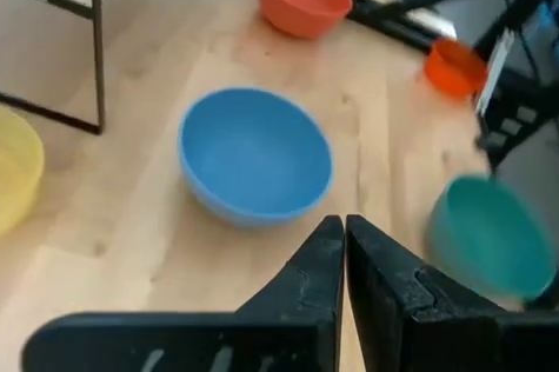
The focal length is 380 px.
In which horizontal direction must the green bowl at 491,240 be translated to be centred in the frame? Format: JSON
Answer:
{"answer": "left"}
Would a 200mm advance of the gripper leave its fingertips short of the spot where they're even with the green bowl at 491,240? Format: JSON
Answer:
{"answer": true}
